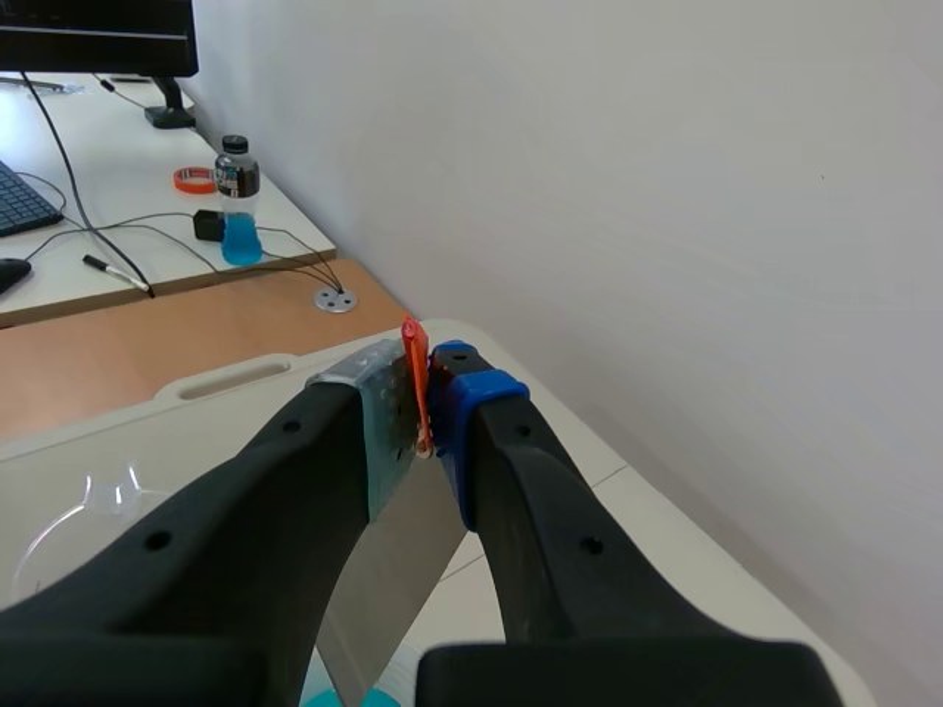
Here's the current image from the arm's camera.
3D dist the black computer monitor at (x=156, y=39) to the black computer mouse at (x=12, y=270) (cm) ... 58.4
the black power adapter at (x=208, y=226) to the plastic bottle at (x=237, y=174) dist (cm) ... 16.5
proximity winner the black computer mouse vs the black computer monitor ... black computer mouse
